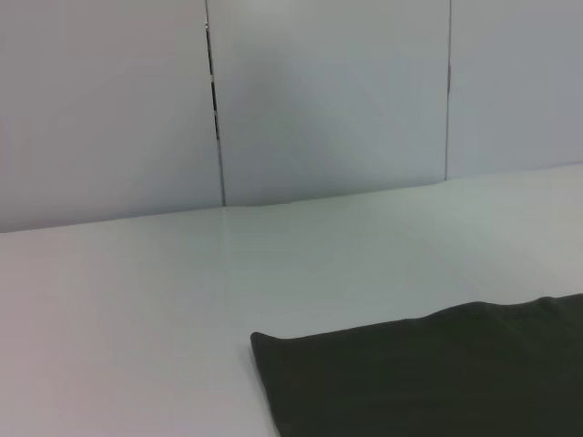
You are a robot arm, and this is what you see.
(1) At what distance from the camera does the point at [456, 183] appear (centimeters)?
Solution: Around 92.2 centimeters.
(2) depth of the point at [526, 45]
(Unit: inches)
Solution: Around 36.1 inches.
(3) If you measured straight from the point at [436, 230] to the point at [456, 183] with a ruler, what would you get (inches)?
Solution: Around 9.9 inches.
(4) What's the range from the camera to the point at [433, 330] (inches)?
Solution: Around 17.9 inches.
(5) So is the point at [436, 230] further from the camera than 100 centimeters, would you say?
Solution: No.
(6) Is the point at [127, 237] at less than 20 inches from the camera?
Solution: No.
